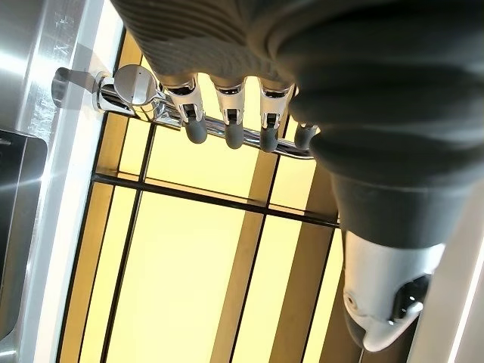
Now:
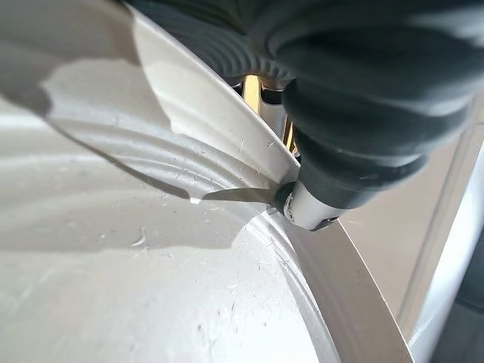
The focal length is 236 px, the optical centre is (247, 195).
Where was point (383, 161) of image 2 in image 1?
moved
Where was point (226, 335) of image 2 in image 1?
out of view
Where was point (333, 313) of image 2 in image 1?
out of view
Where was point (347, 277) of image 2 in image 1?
out of view
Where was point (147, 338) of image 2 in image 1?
out of view
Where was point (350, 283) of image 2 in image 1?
out of view
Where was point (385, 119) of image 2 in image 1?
moved
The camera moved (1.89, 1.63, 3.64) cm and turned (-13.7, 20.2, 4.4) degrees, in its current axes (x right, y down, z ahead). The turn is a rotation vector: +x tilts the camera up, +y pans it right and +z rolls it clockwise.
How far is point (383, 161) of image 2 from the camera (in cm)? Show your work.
In image 1: it moved, so can't triangulate
Depth by eye: about 7.4 cm
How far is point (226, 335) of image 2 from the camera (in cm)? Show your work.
In image 1: out of view, so can't triangulate
Depth by eye: about 8.8 cm
